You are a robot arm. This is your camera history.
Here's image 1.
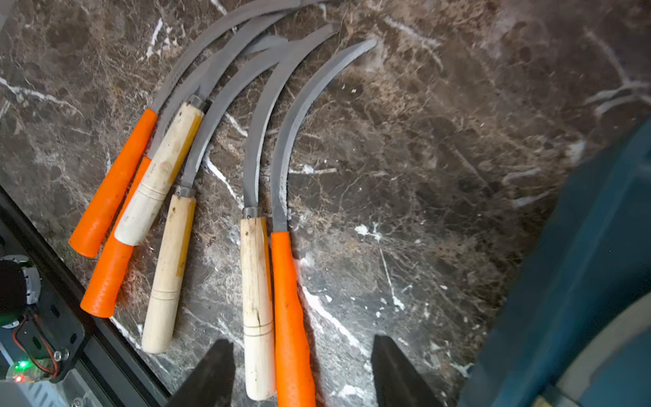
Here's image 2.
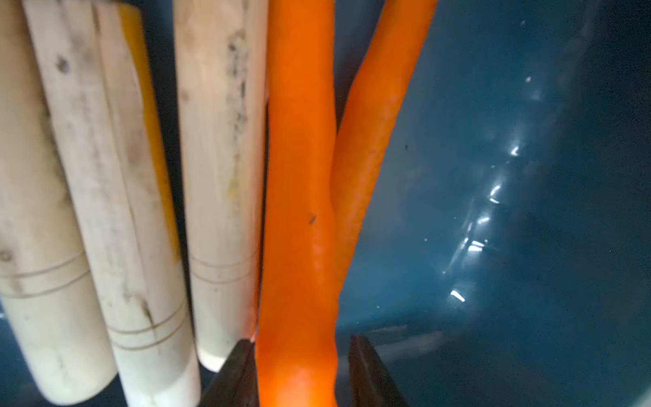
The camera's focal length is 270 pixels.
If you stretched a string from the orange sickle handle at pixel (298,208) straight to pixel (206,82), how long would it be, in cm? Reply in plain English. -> I get 3.7 cm.
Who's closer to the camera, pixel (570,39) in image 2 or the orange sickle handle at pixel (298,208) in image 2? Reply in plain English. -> The orange sickle handle at pixel (298,208) in image 2 is the nearer one.
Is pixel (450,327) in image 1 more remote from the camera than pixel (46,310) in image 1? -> No
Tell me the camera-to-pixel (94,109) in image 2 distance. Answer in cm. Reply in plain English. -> Its depth is about 5.6 cm.
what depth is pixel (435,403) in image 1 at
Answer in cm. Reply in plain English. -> I'd say 6.9 cm.
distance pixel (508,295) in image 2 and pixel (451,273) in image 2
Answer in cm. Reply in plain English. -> I get 2.6 cm.
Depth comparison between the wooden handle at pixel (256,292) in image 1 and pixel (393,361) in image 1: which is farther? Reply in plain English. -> I think the wooden handle at pixel (256,292) in image 1.
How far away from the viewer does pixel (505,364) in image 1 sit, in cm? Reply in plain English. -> 13.9 cm or so.
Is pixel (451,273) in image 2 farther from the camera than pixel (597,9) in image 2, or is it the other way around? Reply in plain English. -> My answer is pixel (451,273) in image 2.
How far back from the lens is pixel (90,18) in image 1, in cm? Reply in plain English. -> It's roughly 27.9 cm from the lens.
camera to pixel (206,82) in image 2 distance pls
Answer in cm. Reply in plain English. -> It's roughly 5.9 cm from the lens.
